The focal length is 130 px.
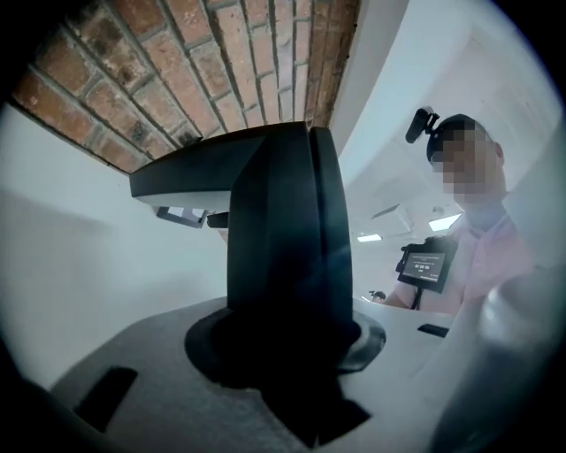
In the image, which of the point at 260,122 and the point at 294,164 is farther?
the point at 260,122

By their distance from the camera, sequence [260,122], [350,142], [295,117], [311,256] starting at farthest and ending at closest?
[350,142], [295,117], [260,122], [311,256]

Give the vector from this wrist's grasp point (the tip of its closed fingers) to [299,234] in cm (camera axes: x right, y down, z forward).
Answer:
(0.0, -4.9, -4.6)

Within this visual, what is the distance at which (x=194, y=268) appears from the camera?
294 mm

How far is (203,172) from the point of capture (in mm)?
85

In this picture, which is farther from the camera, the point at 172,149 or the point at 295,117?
the point at 295,117

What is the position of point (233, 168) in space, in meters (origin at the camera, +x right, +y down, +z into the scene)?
(-0.032, -0.036, 0.079)

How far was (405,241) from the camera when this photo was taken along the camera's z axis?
2.267 meters

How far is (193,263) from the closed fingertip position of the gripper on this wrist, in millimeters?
309

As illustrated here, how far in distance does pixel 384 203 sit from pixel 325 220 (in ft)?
10.684

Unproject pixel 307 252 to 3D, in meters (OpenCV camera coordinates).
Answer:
(0.011, 0.013, 0.062)

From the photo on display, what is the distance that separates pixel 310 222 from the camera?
6.4 cm

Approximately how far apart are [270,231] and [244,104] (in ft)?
1.191

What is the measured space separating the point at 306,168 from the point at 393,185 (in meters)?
2.882

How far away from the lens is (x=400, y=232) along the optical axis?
226.5cm

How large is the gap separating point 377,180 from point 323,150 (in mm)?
2984

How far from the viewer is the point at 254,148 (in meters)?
0.078

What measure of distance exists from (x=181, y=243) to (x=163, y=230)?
62 millimetres

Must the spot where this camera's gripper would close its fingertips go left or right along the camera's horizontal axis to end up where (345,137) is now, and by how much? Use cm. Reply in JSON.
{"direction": "right", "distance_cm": 26.3}

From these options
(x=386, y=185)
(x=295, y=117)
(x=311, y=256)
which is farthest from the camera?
(x=386, y=185)

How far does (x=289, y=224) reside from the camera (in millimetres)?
65

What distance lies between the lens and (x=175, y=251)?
0.252 meters

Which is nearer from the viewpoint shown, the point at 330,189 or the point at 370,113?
the point at 330,189

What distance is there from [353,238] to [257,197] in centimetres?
499.8

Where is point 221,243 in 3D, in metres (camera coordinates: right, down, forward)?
(-0.235, 0.072, 0.476)

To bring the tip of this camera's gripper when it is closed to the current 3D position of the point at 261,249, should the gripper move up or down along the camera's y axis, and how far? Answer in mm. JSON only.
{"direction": "up", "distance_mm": 41}

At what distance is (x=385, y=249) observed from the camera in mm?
3174
